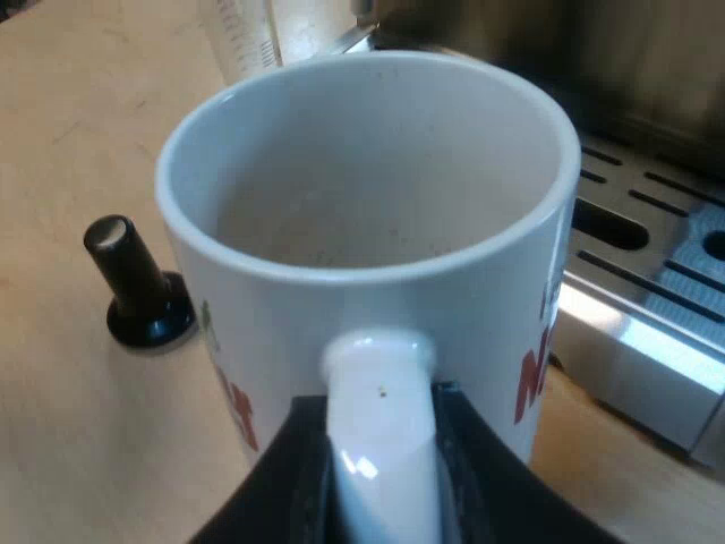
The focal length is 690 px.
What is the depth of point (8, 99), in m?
0.556
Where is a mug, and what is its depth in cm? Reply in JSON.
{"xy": [363, 193], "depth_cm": 17.9}
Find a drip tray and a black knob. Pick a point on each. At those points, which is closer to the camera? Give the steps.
Drip tray: pixel (646, 283), depth ≈ 30.5 cm
Black knob: pixel (134, 283), depth ≈ 35.4 cm
Comparison: 30.5 < 35.4
Closer to the camera: drip tray
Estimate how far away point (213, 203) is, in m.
0.151
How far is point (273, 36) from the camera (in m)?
0.468
